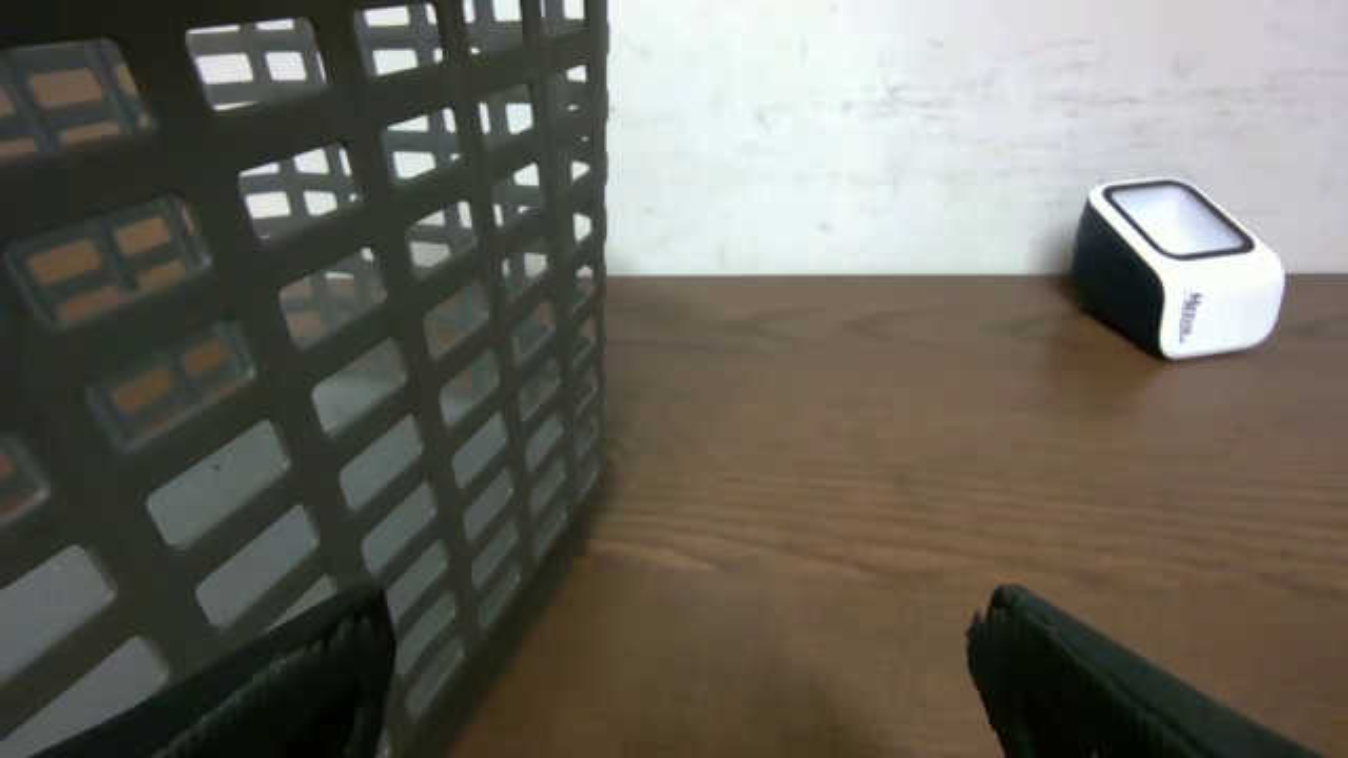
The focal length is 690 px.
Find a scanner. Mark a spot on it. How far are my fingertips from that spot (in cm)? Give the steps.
Where the fingertips would meet: pixel (671, 622), depth ~ 9.5 cm
Scanner: pixel (1180, 266), depth ~ 42.8 cm
Ahead = object depth - fingertip depth = 42.8 - 9.5 = 33.3 cm
Right of the fingertips ~ 31.8 cm
Down from the fingertips ~ -10.6 cm
Total distance = sqrt(ahead**2 + right**2 + down**2) = sqrt(33.3**2 + 31.8**2 + (-10.6)**2) = 47.2 cm
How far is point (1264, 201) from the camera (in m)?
0.55
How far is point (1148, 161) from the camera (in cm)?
54.1
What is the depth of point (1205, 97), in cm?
51.5
